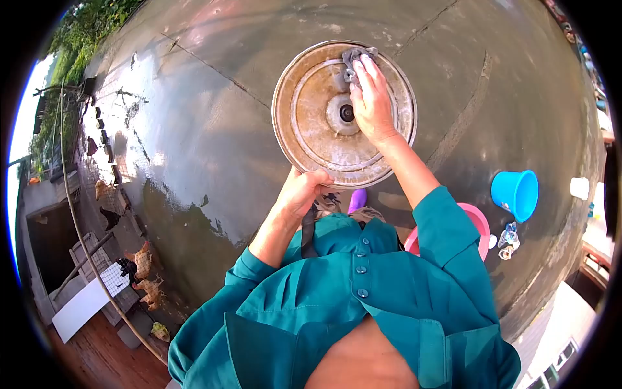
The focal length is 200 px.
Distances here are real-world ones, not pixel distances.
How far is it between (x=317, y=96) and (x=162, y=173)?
5.413 feet

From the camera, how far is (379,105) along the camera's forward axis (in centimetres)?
26.8

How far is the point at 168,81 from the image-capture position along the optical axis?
47.06 inches

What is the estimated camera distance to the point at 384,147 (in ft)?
0.959

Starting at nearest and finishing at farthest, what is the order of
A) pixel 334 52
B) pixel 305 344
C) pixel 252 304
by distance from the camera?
pixel 305 344, pixel 252 304, pixel 334 52

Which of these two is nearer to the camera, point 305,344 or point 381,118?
point 305,344

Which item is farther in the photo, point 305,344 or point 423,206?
point 423,206

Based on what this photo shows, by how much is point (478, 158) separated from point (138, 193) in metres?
2.891

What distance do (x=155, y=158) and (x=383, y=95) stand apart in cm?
183.3

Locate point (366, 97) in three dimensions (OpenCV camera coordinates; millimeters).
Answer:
(78, -146, 275)

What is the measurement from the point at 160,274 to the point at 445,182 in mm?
2860

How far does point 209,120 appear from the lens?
121.9 centimetres

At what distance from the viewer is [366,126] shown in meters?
0.293

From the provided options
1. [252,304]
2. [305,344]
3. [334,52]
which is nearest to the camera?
[305,344]

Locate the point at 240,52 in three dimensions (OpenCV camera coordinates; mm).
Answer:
(-548, -1009, 1106)

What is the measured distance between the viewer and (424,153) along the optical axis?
3.540 ft

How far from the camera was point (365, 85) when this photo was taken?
0.269 meters

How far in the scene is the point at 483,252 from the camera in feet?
3.067

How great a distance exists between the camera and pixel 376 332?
155mm

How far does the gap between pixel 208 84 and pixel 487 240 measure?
88.61 inches

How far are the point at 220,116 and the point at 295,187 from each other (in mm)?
1225

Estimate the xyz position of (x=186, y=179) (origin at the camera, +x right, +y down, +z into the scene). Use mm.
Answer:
(-1000, -102, 1311)
